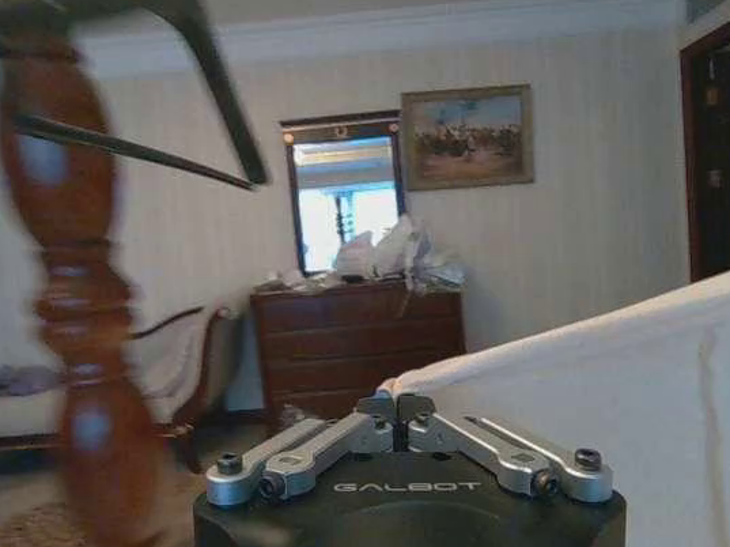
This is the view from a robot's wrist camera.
**Question:** How much distance separates the camera from the turned wooden stand pole @ (61,305)?
**Answer:** 0.38 meters.

**Question:** Is point (466,85) set back farther from the camera than point (74,159)? (yes/no)
**Answer:** Yes.

**Question:** Quick one: point (639,51) nearer the lens than point (112,285)? (yes/no)
**Answer:** No.

**Question:** What's the depth to point (345,342)?
**Answer:** 2.96 meters.

**Question:** the depth at point (103,44)?
**Answer:** 3.32 meters.

**Question:** Tell me the distance between point (103,44) and the turned wooden stand pole @ (61,305).
**Answer:** 3.56 meters.

**Question:** What's the 3D distance point (639,51) to point (112,285)?
**Answer:** 3.81 meters.

**Question:** How far from the camera would you say point (441,325) is?
**Answer:** 2.95 meters.

